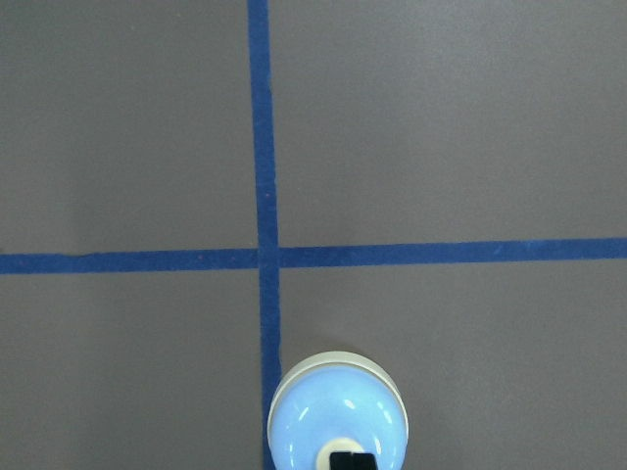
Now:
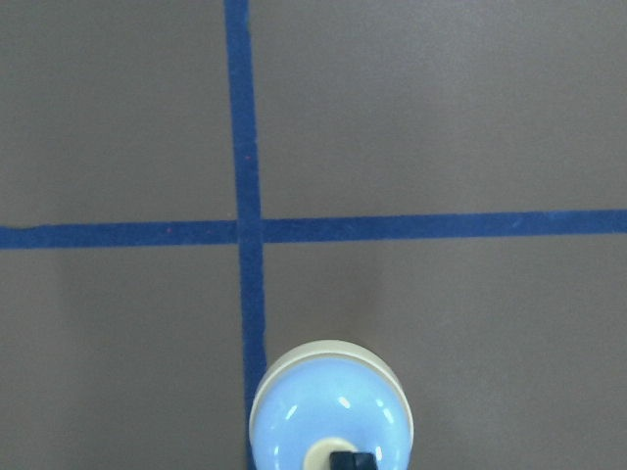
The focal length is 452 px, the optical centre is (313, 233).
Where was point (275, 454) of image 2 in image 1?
[290, 451]
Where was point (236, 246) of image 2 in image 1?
[257, 270]
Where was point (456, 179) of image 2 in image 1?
[445, 213]
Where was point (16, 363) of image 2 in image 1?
[68, 370]
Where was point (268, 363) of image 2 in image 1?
[284, 371]
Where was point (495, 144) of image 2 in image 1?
[478, 183]
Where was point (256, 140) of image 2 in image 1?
[274, 180]
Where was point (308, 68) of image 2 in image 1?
[318, 119]
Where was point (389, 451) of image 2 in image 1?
[388, 448]
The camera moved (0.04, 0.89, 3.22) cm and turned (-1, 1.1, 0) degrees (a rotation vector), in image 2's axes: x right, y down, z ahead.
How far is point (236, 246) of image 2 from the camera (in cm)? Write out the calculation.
Same point in image 1: (257, 270)
Lens distortion: small
Corrected for the turn = (257, 270) rotated by (1, -1.1, 0) degrees = (248, 262)
Shift in y = 262 - 246 = 16 px
Pixels from centre = 262 - 233 = 29 px
Depth = (focal length * move down - pixels from centre * move ahead) / shift = (452 * 0.89 - 29 * 3.22) / 16 = (402.28 - 93.38) / 16 = 308.9 / 16 = 19.3 cm
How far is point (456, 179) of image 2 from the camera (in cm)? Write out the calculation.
Same point in image 1: (445, 213)
Lens distortion: small
Corrected for the turn = (445, 213) rotated by (1, -1.1, 0) degrees = (436, 205)
Shift in y = 205 - 179 = 26 px
Pixels from centre = 205 - 233 = -28 px
Depth = (focal length * move down - pixels from centre * move ahead) / shift = (452 * 0.89 - (-28) * 3.22) / 26 = (402.28 - (-90.16)) / 26 = 492.44 / 26 = 18.9 cm
